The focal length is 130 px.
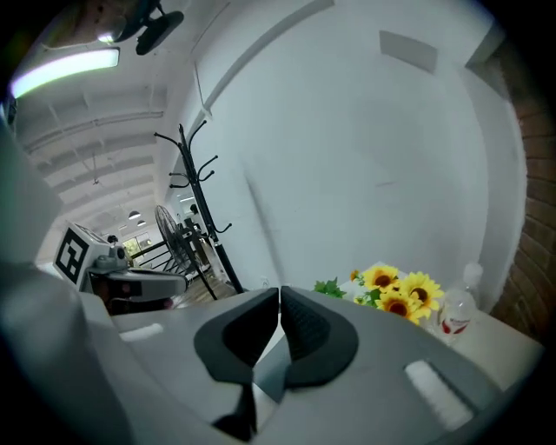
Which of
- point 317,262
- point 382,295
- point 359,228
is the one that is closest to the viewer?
point 382,295

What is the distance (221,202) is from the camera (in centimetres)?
125.0

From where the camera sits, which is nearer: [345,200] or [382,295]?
[382,295]

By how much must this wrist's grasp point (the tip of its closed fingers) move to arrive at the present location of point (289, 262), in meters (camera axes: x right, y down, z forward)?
(0.096, 0.241, 0.823)

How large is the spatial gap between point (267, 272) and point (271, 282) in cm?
11.0

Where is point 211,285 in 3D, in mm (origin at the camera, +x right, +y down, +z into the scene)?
(-1207, 1167, 2115)

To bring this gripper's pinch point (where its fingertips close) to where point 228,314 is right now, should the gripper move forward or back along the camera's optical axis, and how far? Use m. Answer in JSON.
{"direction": "back", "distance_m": 0.048}

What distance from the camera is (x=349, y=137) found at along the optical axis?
47.0cm

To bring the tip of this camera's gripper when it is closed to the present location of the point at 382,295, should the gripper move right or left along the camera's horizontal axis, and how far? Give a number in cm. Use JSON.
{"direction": "right", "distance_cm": 21.5}

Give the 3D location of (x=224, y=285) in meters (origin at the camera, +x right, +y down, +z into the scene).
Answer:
(-0.904, 1.089, 2.021)

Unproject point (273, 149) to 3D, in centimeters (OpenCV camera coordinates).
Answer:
(-2.5, -43.1, 71.6)

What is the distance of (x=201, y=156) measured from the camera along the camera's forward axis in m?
1.24

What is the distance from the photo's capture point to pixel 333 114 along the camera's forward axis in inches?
18.40

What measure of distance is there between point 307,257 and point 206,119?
155.6cm

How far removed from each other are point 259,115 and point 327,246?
902mm

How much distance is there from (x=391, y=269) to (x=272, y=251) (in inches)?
33.04

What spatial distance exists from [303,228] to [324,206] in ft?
0.62

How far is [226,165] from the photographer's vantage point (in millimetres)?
1022

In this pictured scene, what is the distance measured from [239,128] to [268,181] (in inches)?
18.63

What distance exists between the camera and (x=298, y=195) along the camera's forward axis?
719mm

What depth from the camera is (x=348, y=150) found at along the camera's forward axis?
493 mm

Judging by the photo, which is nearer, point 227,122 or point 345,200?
point 345,200

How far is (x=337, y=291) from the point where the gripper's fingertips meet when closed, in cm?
32.8

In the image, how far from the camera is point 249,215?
1040mm

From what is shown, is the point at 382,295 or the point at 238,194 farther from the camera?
the point at 238,194

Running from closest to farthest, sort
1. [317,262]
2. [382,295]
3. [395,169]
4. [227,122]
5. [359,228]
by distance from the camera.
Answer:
[382,295] → [395,169] → [359,228] → [317,262] → [227,122]

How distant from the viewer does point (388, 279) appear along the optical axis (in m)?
0.23
